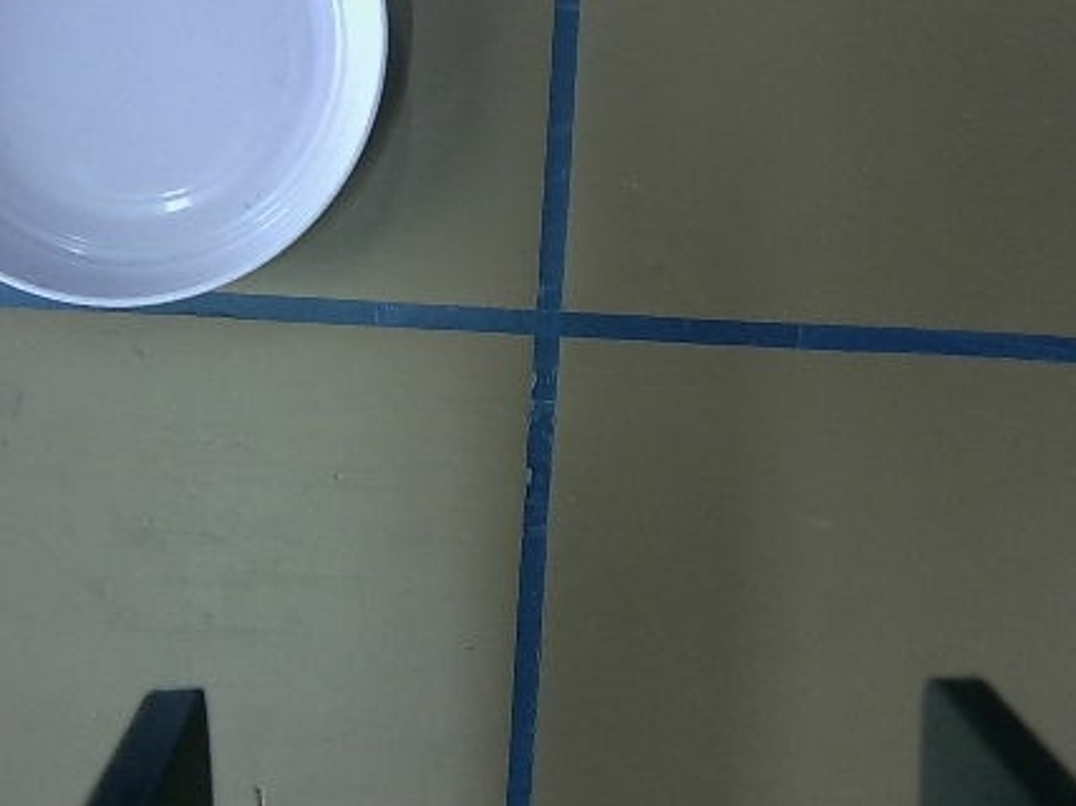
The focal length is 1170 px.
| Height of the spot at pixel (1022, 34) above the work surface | 0.0 centimetres. |
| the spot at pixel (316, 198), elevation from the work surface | 1.8 centimetres. |
